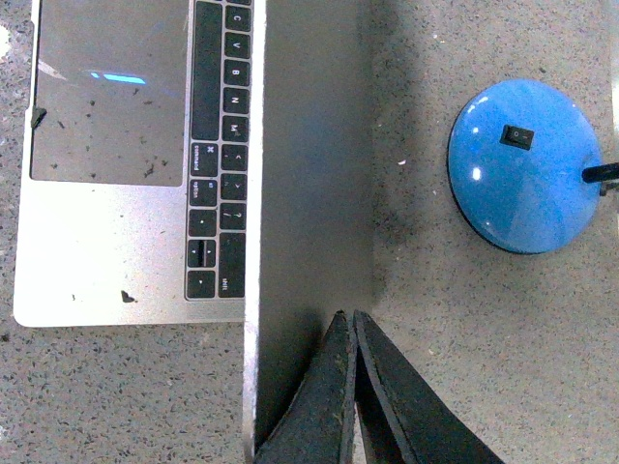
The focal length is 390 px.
closer: the surface at (150, 43) or the surface at (569, 115): The surface at (150, 43).
depth of the surface at (250, 430): 6.2 centimetres.
the surface at (24, 344) to the surface at (134, 156) dist: 12.4 centimetres.
closest between the surface at (545, 341) and the surface at (134, 156): The surface at (134, 156).
